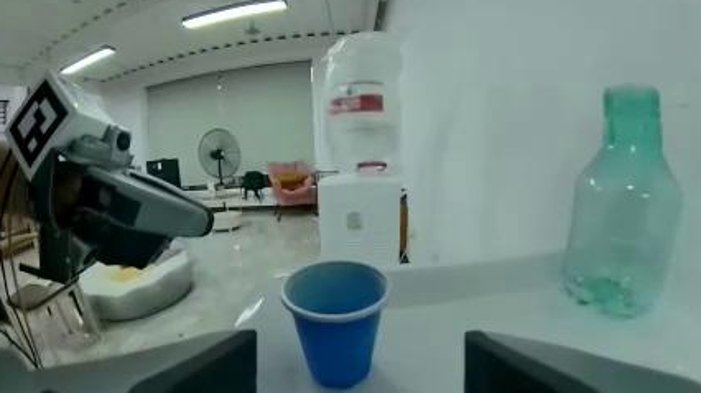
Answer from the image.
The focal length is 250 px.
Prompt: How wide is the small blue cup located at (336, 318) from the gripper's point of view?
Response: 5.3 cm or so.

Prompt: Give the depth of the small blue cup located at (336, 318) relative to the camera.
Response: I'd estimate 13.5 cm.

